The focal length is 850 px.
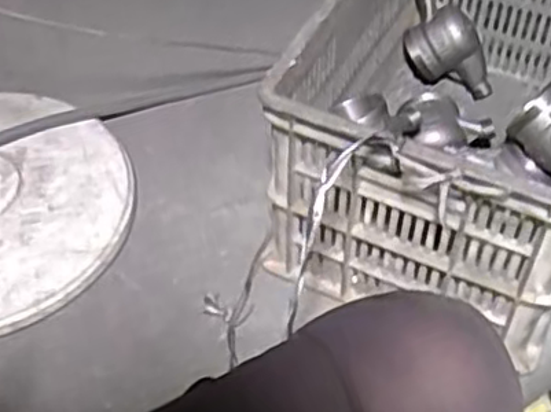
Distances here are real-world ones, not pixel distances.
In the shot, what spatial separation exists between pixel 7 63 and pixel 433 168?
72.1 centimetres

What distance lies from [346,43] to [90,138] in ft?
1.15

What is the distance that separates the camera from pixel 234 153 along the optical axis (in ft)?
3.55

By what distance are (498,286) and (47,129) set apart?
577 millimetres

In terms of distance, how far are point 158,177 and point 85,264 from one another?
0.550ft

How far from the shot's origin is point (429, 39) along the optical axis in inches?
42.32

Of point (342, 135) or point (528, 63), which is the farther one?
point (528, 63)

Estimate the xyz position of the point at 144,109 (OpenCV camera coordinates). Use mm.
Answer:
(-175, -129, 1128)

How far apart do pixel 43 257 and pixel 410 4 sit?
55.4 centimetres

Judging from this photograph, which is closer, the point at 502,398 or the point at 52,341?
the point at 502,398

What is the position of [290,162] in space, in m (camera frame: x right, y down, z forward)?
(0.014, -0.041, 0.812)

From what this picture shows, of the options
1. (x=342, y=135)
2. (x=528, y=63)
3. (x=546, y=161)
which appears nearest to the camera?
(x=342, y=135)

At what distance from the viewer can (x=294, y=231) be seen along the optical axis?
0.89 m

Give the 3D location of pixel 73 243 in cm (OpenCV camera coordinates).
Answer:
(-22.7, 4.2, 94.9)

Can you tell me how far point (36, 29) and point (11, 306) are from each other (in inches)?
17.30

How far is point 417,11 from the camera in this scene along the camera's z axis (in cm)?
110.6

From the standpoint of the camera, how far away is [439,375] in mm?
379

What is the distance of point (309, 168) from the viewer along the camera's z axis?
81.3 centimetres

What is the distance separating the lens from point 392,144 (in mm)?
703

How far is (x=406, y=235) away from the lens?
819 mm

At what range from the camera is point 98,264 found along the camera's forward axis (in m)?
0.95

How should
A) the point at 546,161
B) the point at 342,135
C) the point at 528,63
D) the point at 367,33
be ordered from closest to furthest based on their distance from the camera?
the point at 342,135
the point at 546,161
the point at 367,33
the point at 528,63
